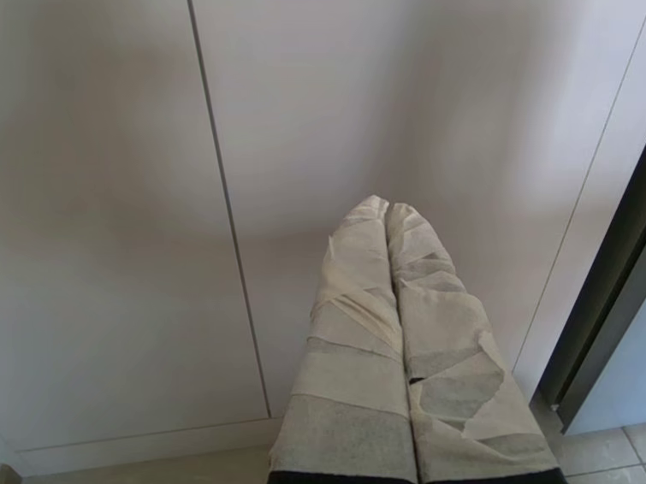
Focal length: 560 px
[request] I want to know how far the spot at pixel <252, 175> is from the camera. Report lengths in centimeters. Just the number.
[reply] 63.7
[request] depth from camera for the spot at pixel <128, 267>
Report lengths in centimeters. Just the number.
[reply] 70.7
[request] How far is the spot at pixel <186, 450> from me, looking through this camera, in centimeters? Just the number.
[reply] 105.7
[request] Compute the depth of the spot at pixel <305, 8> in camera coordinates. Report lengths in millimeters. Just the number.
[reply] 514
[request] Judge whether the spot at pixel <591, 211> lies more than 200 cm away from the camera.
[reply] no
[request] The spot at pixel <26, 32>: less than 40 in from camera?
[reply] yes
